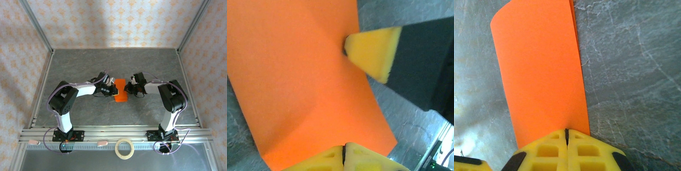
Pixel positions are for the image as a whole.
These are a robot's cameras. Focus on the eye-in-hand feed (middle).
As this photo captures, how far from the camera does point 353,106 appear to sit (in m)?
0.15

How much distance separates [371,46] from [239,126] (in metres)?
0.09

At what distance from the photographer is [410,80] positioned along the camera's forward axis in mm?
102

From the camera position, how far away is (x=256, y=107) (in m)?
0.09

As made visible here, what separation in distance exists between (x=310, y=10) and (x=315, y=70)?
0.04m

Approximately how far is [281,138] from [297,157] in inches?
0.85

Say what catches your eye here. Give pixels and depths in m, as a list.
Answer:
- paper [295, 71]: 0.100 m

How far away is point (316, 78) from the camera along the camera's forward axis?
0.11 m

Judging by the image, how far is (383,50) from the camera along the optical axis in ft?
0.33

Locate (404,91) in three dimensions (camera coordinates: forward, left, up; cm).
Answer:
(10.4, -4.0, -0.3)

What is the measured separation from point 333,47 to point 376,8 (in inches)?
2.31

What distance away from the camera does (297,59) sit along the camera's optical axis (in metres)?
0.10

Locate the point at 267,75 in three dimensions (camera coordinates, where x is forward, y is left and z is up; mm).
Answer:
(88, 38, 5)

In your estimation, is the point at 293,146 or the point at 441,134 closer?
the point at 293,146

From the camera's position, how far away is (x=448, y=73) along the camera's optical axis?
104 mm

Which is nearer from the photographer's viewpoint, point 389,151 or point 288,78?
point 288,78

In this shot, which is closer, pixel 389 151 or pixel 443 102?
pixel 443 102

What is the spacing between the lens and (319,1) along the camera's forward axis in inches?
4.02
